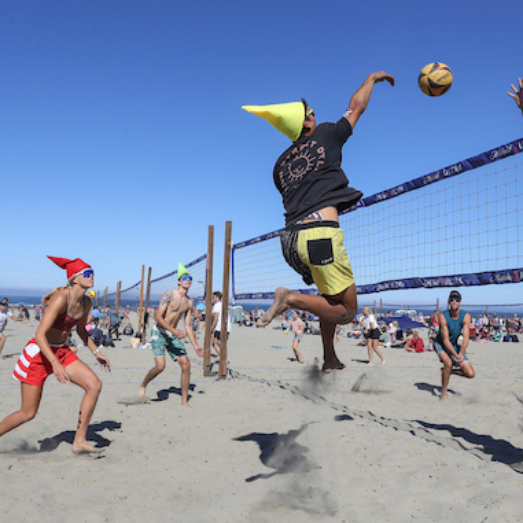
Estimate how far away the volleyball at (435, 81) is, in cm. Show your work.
Edges: (417, 79), (453, 79)
Actual size ≈ 27.4 cm
Apparent size = 453 − 417 = 36 px
Focal length ≈ 520 px
Depth = focal length × actual size / apparent size = 520 × 27.4 / 36 = 395.8 cm
